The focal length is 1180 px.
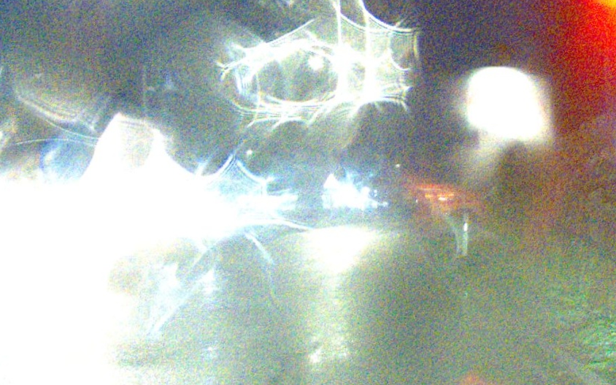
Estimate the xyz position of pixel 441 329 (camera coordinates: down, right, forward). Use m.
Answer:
(1.55, 1.58, 13.93)

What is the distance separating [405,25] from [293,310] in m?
9.72

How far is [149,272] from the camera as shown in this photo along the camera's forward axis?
25042 mm

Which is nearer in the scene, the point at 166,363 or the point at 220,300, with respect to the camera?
the point at 166,363

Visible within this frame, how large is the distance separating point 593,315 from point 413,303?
443cm

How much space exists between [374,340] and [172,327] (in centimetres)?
268

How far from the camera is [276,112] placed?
70494 mm

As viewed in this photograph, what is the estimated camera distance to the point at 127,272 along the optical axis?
23.5 meters

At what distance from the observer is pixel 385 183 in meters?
70.6

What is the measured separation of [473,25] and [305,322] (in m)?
11.0

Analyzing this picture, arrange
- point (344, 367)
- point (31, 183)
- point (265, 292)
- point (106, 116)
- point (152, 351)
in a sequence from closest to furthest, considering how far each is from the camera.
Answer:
point (344, 367) < point (152, 351) < point (265, 292) < point (31, 183) < point (106, 116)

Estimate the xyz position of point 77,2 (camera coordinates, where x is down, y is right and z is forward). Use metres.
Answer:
(-4.05, -5.14, 26.77)

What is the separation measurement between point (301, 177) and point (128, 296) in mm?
52589

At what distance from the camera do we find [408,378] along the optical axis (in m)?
10.3

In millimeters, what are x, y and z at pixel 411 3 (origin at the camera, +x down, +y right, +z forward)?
(-3714, 2128, 24193)

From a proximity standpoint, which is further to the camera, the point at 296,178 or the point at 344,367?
the point at 296,178

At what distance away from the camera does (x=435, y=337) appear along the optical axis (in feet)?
43.7

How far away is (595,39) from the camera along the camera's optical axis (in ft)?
31.9

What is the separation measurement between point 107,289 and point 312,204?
50.8m

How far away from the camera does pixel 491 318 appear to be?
51.0 feet

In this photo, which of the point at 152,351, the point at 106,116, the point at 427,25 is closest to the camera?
the point at 152,351

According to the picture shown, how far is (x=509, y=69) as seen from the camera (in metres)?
24.3

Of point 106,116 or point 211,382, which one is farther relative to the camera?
point 106,116
